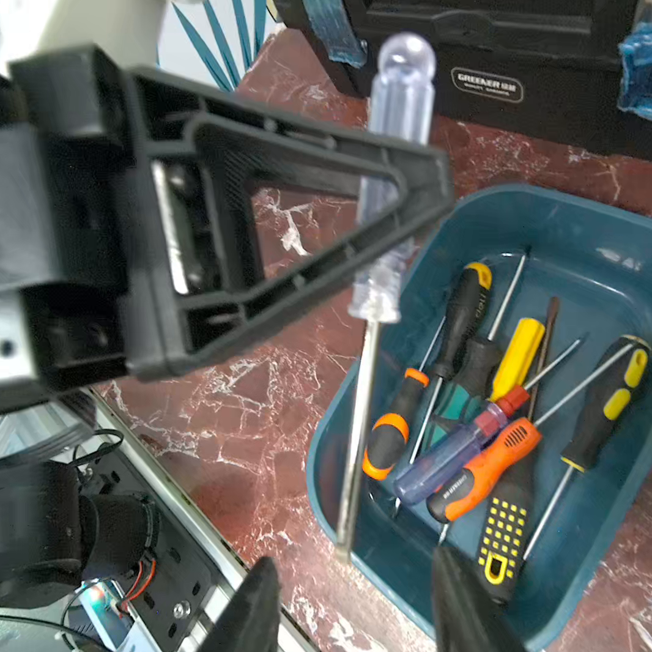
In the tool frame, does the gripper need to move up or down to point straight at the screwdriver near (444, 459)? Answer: Down
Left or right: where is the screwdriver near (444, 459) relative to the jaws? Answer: Right
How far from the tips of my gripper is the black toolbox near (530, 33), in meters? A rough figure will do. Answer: 0.29 m
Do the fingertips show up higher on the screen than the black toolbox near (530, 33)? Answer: No
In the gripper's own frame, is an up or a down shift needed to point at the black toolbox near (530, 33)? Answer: Up
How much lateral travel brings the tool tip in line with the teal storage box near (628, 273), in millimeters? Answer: Right by 178 mm
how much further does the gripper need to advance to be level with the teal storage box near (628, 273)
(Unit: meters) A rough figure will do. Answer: 0.20 m
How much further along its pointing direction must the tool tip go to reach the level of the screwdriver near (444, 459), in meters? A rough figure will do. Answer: 0.14 m
